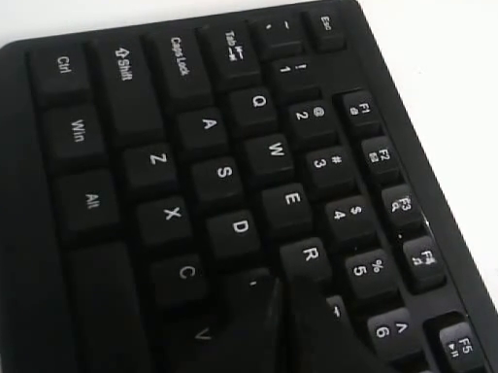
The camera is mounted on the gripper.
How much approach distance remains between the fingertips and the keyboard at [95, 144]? 1.8 in ahead.
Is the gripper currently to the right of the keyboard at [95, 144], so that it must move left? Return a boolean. true
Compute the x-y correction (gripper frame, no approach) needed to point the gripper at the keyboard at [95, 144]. It's 2.3 in to the left and 1.5 in up in the gripper's frame.
